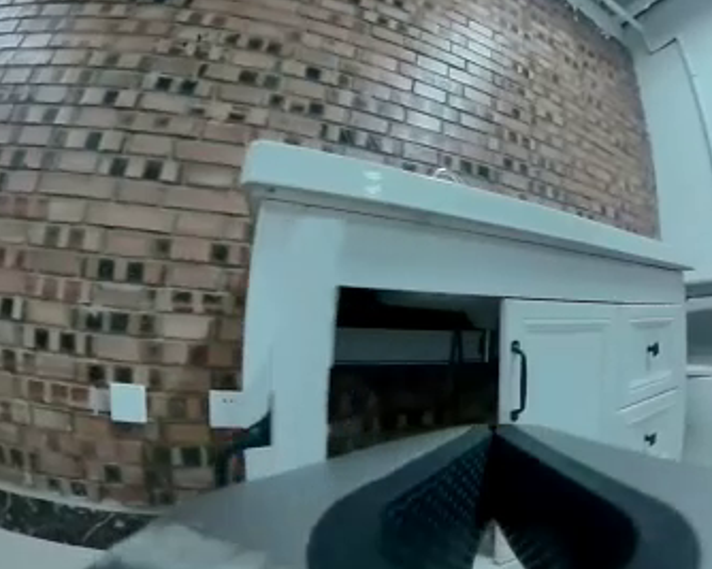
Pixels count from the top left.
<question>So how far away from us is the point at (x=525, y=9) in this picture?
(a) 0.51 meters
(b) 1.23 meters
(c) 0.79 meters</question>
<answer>b</answer>
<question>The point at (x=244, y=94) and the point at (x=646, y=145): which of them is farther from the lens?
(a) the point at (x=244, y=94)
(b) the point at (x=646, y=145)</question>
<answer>b</answer>
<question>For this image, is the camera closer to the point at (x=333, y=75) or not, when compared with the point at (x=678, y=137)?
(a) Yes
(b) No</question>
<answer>a</answer>
